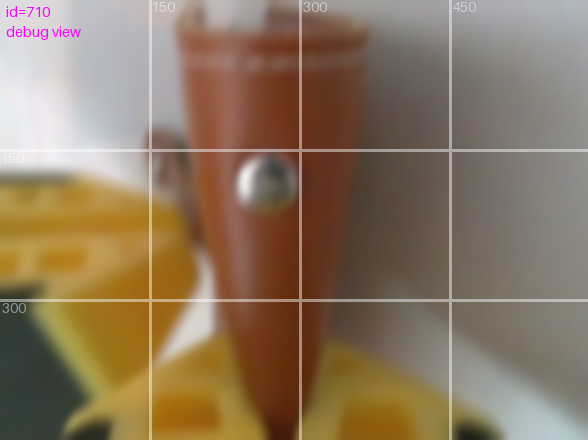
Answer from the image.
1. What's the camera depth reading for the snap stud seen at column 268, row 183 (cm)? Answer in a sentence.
The distance between the lens and the snap stud seen at column 268, row 183 is 5.6 cm.
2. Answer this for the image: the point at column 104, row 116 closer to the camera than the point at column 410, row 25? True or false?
false
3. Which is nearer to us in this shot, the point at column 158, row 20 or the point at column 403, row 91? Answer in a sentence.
Between the point at column 403, row 91 and the point at column 158, row 20, the nearer to the camera turns out to be the point at column 403, row 91.
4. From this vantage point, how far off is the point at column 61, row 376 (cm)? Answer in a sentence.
The point at column 61, row 376 is at a depth of 9.8 cm.
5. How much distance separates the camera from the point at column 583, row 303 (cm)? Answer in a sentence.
From the viewpoint of this photo, the point at column 583, row 303 is 8.3 cm away.
